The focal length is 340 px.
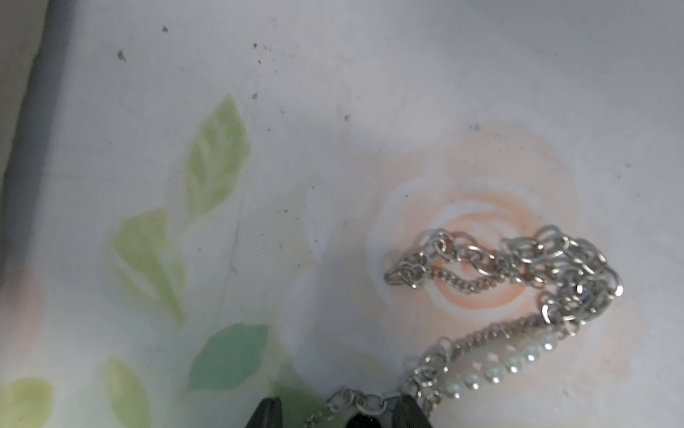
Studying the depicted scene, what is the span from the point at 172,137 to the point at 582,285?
11.5cm

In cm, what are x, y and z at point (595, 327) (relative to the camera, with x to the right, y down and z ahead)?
(6.6, 2.7, 9.1)

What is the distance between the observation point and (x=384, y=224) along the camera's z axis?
3.61 inches

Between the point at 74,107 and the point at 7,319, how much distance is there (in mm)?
59

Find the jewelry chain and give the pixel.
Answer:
[547, 271]

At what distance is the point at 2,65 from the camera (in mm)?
82

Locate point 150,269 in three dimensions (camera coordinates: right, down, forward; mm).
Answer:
(-52, 14, 94)

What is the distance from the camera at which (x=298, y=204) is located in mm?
92

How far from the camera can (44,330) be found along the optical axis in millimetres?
95

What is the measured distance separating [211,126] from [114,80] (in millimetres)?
29

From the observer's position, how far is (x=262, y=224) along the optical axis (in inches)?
3.64

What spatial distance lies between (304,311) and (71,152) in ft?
0.248

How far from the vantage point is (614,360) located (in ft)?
0.300

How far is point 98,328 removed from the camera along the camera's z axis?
3.72 inches

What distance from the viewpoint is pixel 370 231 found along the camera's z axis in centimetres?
9.2
